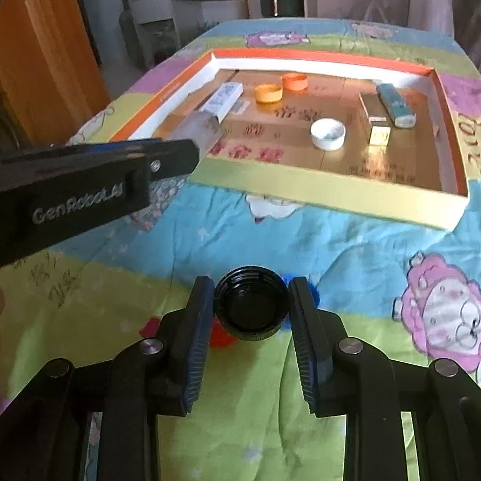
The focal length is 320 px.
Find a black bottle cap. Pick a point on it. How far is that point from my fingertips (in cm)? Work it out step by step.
Where the fingertips would meet: at (256, 290), depth: about 12.9 cm
Black bottle cap: at (252, 309), depth: about 11.8 cm
Ahead = object depth - fingertip depth = 11.8 - 12.9 = -1.1 cm
Right of the fingertips: about -0.2 cm
Down from the fingertips: about 0.5 cm
Distance = sqrt(ahead^2 + right^2 + down^2) = sqrt((-1.1)^2 + (-0.2)^2 + 0.5^2) = 1.2 cm
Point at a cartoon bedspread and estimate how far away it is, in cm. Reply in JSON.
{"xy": [362, 253], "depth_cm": 19.4}
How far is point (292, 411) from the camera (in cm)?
13.4
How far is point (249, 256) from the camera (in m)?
0.204
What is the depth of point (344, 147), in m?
0.267
